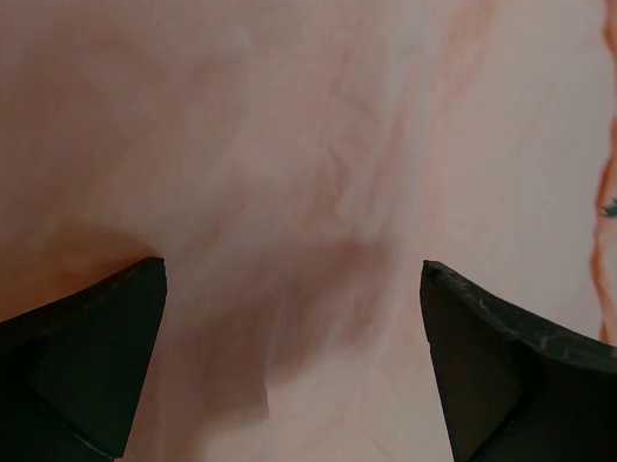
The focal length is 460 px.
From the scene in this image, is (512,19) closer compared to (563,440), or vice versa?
(563,440)

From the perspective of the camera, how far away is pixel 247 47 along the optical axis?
0.512 ft

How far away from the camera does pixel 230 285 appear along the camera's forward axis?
16.9 cm

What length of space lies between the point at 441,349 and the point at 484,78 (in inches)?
5.71

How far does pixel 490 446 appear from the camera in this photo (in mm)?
93

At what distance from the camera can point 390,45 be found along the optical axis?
0.580 ft

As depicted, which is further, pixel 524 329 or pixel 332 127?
pixel 332 127

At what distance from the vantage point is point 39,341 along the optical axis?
0.271 feet

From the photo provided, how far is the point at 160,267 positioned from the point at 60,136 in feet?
0.159

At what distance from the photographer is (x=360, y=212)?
192mm

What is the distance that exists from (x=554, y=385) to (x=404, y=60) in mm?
147

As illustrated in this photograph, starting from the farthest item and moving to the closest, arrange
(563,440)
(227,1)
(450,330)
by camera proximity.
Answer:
1. (227,1)
2. (450,330)
3. (563,440)

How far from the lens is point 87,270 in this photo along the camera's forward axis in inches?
5.84

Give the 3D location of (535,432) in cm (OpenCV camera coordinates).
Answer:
(3.6, 3.2, 7.5)

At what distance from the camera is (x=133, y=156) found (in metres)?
0.145

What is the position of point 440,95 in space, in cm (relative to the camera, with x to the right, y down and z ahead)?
(5.9, -6.1, 20.5)

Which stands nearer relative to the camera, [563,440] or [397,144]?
[563,440]

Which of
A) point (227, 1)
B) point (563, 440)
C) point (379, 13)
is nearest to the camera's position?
point (563, 440)

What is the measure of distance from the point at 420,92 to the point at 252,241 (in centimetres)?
9.5

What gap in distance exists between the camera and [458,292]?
0.112m

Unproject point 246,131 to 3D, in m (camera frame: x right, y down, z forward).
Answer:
(-0.022, -0.035, 0.162)

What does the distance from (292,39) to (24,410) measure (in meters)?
0.137

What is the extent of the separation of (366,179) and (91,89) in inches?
4.13
